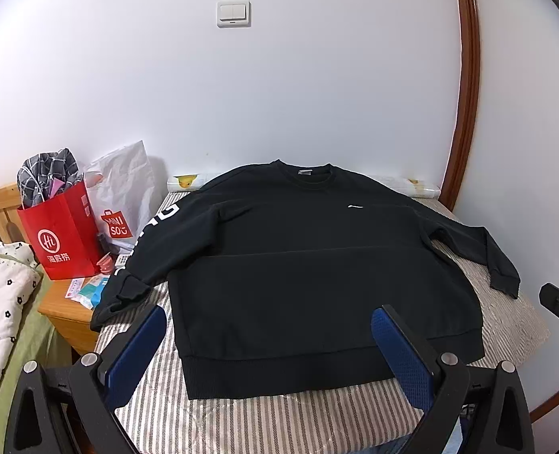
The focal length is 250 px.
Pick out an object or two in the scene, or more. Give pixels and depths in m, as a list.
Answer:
- black sweatshirt (305,270): 0.401 m
- red paper bag (61,238): 0.491 m
- white plastic bag (121,198): 0.571 m
- striped table cover (273,422): 0.211 m
- wooden nightstand (65,314): 0.460 m

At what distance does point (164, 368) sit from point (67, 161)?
27.58 inches

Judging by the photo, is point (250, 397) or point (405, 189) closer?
point (250, 397)

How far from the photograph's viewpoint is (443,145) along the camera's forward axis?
73.1 cm

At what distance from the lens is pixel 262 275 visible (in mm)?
389

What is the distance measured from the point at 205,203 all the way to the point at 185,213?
57 millimetres

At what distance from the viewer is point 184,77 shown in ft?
1.820

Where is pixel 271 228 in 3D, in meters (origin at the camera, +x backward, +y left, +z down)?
(-0.524, 0.018, 0.003)

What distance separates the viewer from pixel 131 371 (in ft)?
0.219

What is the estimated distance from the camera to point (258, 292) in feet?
1.180

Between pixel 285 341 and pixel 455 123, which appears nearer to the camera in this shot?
pixel 285 341

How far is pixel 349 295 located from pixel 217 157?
0.540 meters

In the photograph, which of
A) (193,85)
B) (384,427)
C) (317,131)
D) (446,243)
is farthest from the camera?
(317,131)

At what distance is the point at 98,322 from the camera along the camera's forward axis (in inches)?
11.22

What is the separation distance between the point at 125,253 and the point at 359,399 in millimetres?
725

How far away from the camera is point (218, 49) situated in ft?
1.724

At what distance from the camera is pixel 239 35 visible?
1.676 feet

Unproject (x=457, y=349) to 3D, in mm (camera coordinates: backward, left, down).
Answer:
(-269, -275, 184)
